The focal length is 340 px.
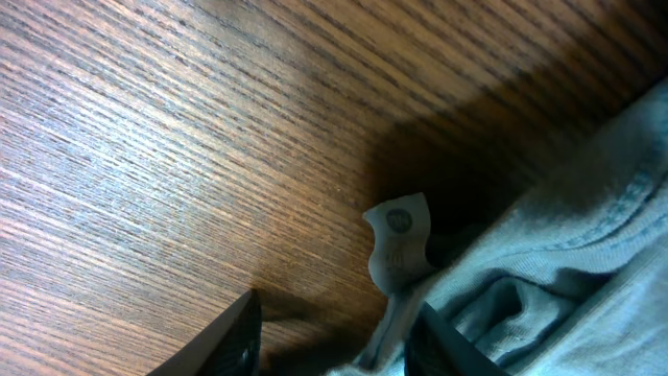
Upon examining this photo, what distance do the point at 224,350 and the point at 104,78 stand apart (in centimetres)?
6.2

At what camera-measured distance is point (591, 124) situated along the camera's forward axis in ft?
0.24

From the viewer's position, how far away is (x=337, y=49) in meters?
0.07

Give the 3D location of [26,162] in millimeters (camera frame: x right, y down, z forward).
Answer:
(-74, -6, 80)

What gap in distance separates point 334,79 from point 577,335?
0.09m

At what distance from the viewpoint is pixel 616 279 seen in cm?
8.0

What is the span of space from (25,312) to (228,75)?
0.10 m

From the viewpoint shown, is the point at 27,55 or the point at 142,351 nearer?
the point at 27,55

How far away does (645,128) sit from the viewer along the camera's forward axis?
0.07 metres

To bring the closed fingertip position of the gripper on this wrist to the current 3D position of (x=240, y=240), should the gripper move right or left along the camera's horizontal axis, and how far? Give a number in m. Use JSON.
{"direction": "left", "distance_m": 0.024}

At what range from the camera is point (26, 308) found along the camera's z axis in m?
0.10

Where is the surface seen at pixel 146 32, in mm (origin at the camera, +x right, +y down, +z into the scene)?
(-38, -31, 67)

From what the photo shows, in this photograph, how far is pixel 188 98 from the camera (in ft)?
0.24

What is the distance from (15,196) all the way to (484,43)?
0.12 metres

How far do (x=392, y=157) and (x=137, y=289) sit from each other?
0.267ft

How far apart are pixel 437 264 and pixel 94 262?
0.09 metres

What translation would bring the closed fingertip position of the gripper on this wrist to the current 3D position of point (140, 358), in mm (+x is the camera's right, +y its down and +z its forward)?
(-62, 22, 14)

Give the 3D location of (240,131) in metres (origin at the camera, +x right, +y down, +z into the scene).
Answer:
(-0.021, -0.013, 0.076)

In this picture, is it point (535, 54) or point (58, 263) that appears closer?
point (535, 54)

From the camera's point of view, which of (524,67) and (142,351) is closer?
(524,67)

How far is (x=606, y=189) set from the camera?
69mm

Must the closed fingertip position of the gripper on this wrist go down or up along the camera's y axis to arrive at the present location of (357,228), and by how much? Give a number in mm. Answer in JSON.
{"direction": "up", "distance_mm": 24}

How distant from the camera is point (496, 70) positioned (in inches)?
2.73

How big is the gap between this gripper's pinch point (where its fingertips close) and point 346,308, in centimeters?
0.5

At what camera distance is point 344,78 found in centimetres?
7.1
